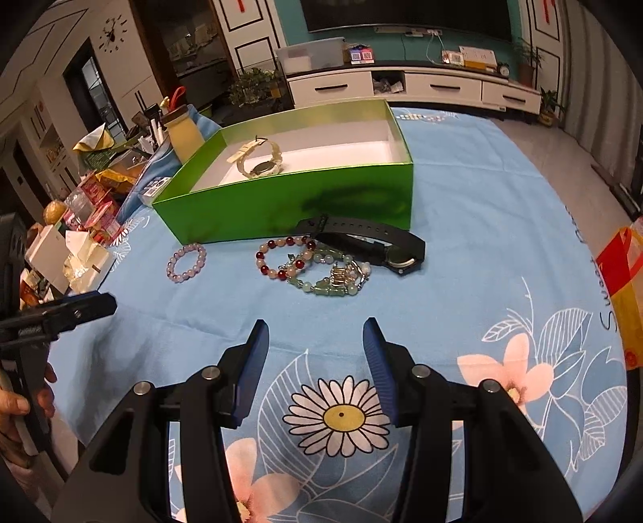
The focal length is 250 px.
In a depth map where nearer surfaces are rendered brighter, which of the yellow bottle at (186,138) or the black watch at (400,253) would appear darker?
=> the yellow bottle
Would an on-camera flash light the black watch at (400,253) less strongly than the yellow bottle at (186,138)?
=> no
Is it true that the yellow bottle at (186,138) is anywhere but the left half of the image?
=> no
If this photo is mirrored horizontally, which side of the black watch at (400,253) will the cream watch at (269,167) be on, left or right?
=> right
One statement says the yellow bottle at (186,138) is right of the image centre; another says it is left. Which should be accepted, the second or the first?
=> the second
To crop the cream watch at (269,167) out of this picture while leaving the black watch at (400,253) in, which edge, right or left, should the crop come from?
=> left
